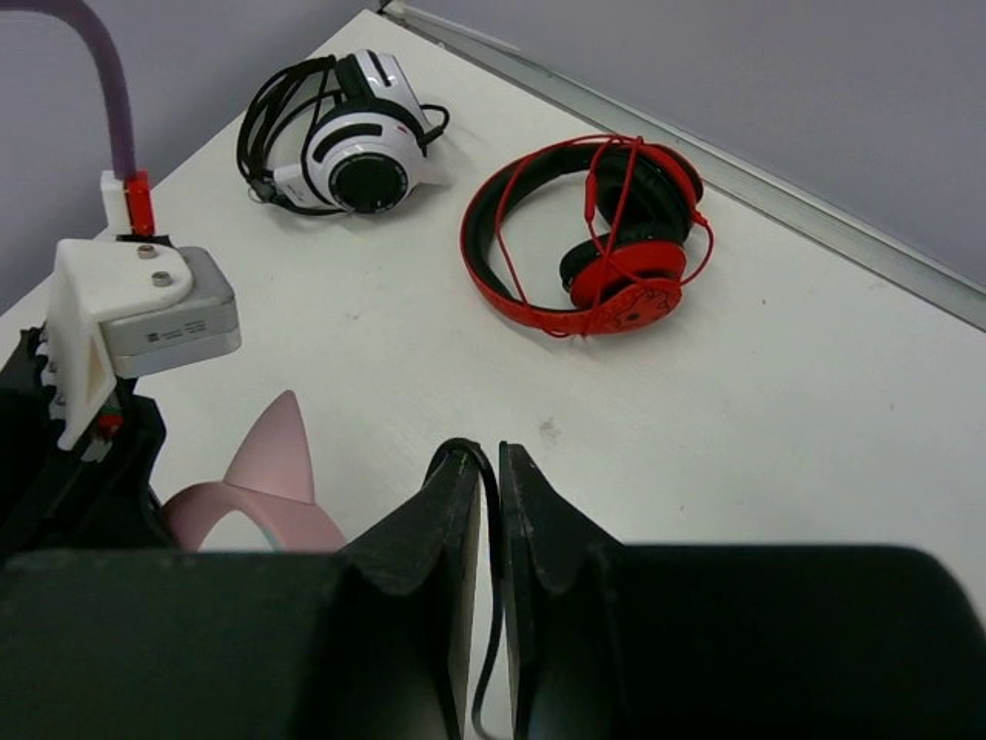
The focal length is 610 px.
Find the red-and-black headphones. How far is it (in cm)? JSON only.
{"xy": [624, 278], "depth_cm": 41.3}
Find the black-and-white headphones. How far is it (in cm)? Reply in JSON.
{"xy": [361, 162], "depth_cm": 48.9}
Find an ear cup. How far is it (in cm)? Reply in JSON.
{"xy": [580, 255], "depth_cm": 43.4}
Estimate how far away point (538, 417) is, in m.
0.459
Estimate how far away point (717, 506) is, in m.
0.414
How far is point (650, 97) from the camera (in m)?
0.550
